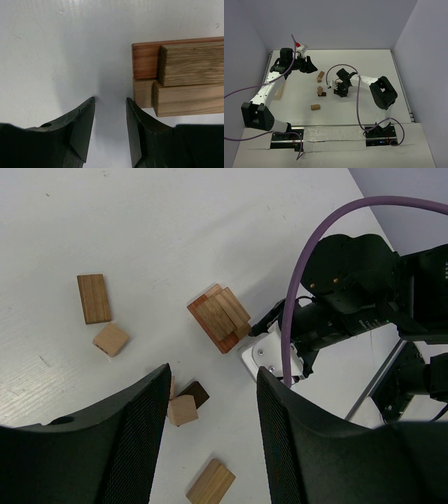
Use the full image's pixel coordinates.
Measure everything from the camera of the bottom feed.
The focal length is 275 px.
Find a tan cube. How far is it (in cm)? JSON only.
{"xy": [110, 339], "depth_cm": 32.3}
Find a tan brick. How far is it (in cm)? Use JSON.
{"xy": [210, 483], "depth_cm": 35.0}
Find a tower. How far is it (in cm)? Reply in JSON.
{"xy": [218, 317], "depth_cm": 38.9}
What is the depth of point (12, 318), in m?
0.31
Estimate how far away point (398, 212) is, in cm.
65.0
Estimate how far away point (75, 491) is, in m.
0.06
